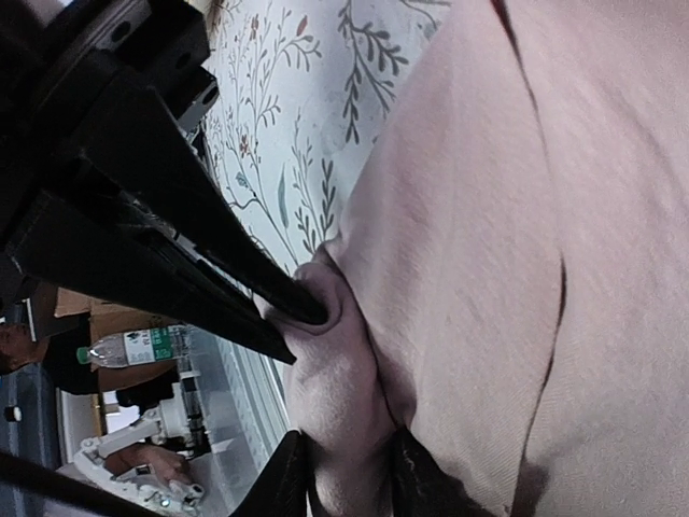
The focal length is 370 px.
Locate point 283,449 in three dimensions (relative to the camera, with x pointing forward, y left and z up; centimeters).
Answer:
(7.9, 1.5, -4.7)

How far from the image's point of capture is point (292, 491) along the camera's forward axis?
0.067 m

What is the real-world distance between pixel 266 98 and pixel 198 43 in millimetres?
91

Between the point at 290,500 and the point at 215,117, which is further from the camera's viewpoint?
the point at 215,117

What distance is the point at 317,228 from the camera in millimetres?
136

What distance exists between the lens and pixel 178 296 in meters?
0.076

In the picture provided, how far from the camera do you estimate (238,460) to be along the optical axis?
13.48 inches

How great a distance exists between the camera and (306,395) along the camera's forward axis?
0.088 metres

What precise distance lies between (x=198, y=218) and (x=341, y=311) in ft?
0.147

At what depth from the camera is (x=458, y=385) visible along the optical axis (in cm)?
6.8

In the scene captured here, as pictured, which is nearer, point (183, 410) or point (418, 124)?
point (418, 124)

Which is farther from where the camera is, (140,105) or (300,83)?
(300,83)

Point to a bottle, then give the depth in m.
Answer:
(135,347), 0.593 m

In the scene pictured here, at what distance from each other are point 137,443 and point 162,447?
73 mm

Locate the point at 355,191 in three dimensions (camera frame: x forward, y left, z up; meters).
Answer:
(0.097, -0.003, 0.017)

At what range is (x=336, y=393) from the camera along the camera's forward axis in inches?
3.36

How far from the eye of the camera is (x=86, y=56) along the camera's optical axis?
5.4 cm

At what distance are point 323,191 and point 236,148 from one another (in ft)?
0.430
